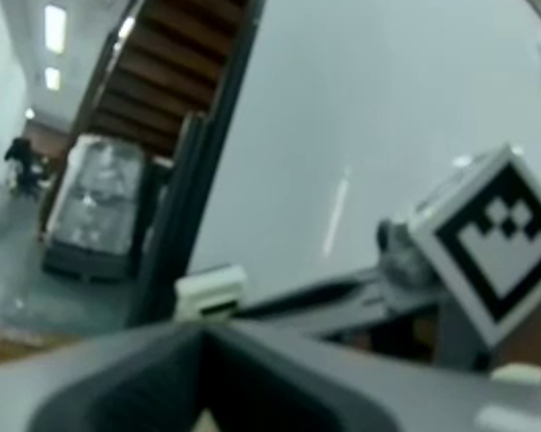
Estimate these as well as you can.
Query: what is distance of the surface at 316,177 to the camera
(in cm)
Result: 32.1 cm.
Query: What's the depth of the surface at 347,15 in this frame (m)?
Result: Around 0.329 m.
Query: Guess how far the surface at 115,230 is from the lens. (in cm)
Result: About 196.4 cm.
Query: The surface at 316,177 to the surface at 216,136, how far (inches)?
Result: Approximately 4.4 in.
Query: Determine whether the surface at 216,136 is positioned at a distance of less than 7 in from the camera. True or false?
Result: False
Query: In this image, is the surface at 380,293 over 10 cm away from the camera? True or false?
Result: True
